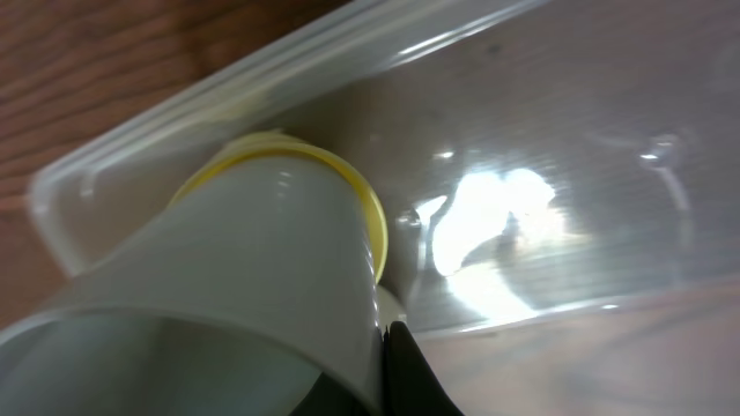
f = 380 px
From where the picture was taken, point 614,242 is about 19.1 cm away.
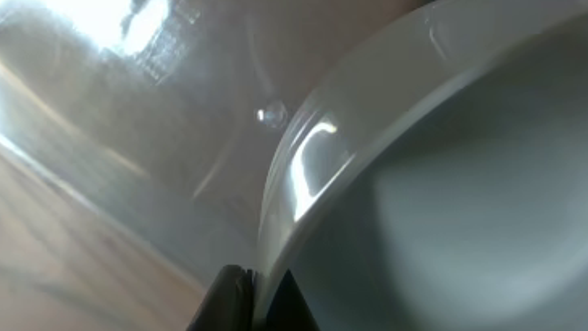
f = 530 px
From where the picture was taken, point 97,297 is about 22.8 cm away.
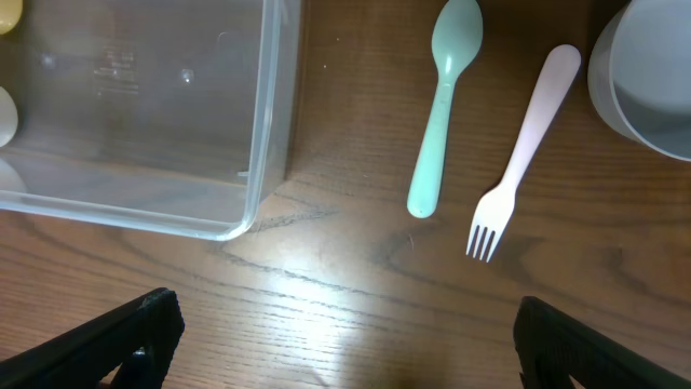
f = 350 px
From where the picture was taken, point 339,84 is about 26.0 cm away.
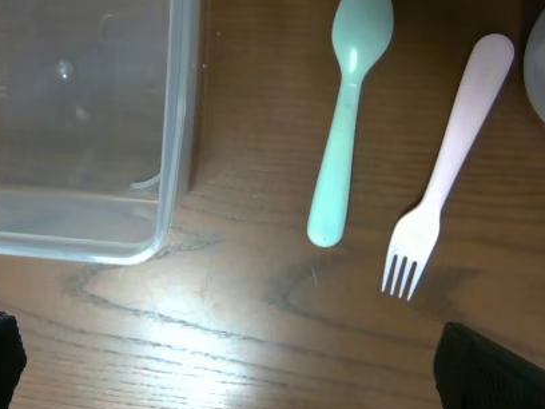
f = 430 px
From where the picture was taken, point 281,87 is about 26.4 cm away.
